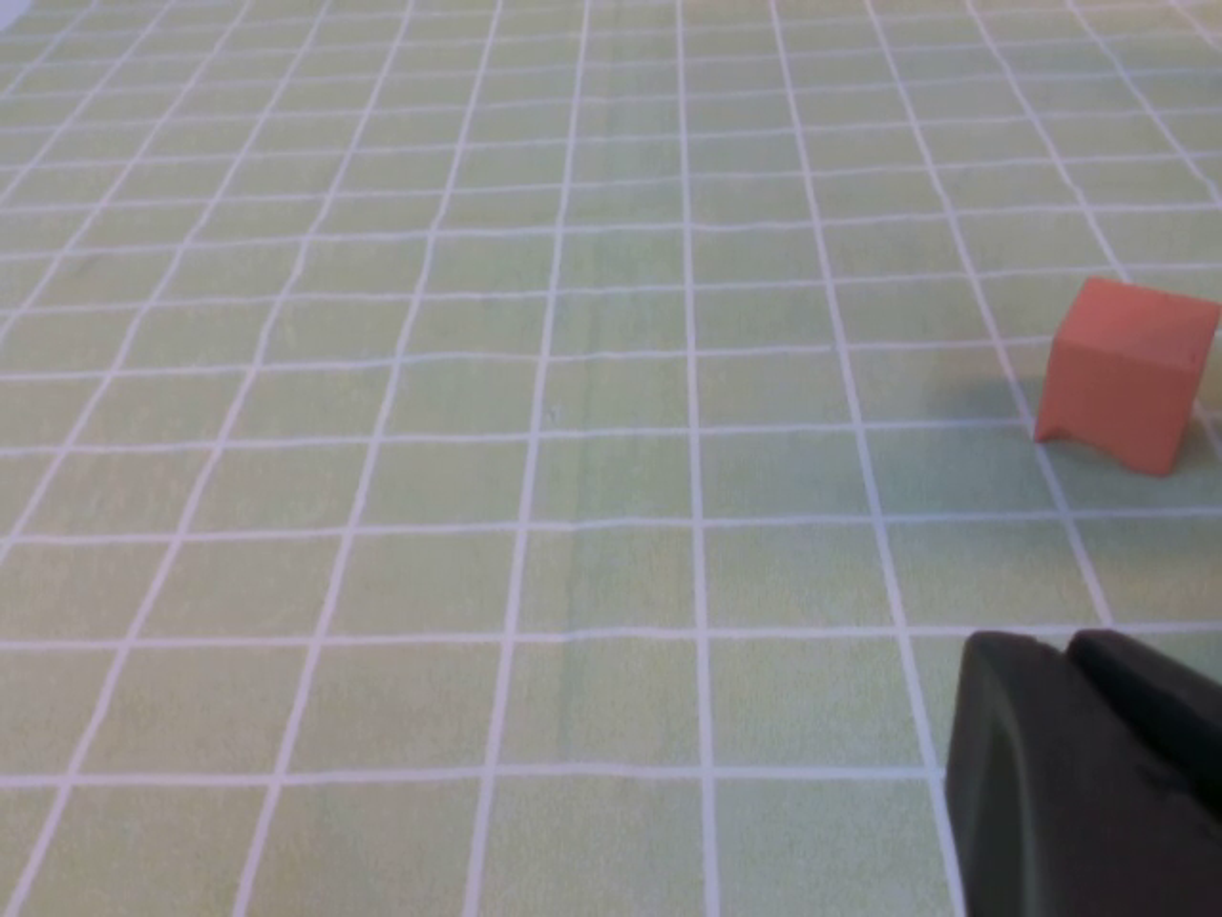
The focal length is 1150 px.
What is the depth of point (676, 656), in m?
0.289
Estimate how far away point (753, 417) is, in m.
0.357
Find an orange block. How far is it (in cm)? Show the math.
Location: (1127, 373)
Endpoints: (1100, 450), (1149, 289)
Span in the image = √((1149 - 1100)² + (450 - 289)²) = 168 px
True span ≈ 4.7 cm
Depth = focal length · true span / span in the image = 1150 · 4.7 / 168 = 32.2 cm
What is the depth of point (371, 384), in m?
0.387
